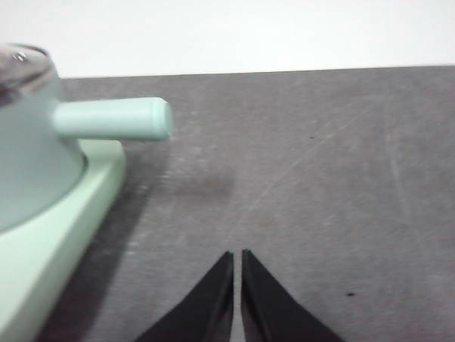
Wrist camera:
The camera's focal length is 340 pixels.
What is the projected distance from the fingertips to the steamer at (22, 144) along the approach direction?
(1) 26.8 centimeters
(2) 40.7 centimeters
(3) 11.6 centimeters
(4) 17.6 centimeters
(3) 11.6 centimeters
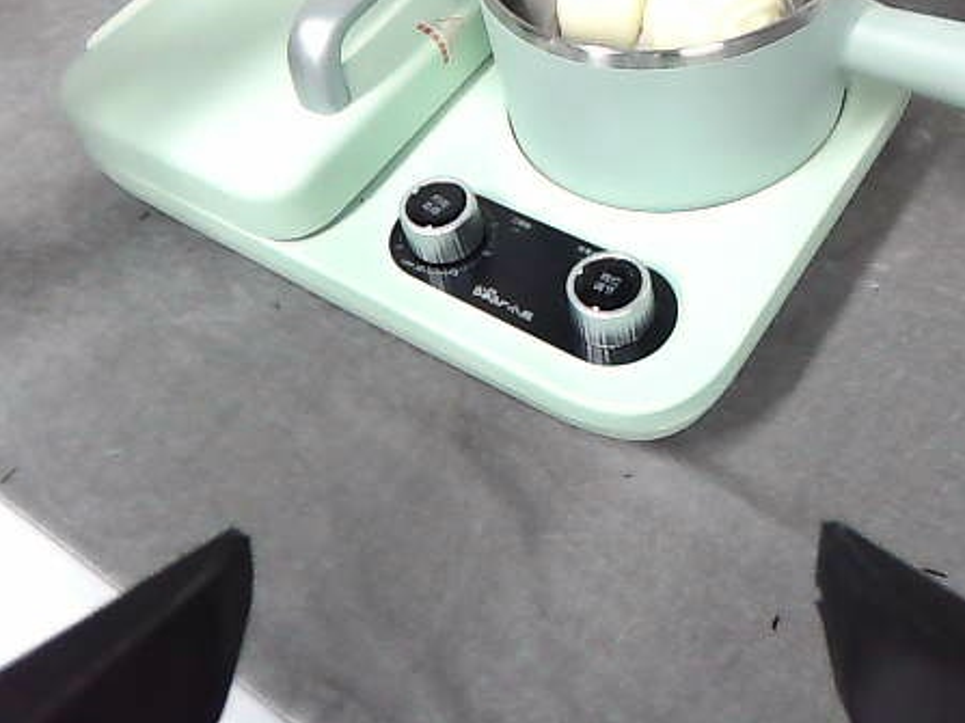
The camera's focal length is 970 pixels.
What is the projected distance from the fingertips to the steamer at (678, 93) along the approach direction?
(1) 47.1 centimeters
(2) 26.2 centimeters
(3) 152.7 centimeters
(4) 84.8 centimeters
(2) 26.2 centimeters
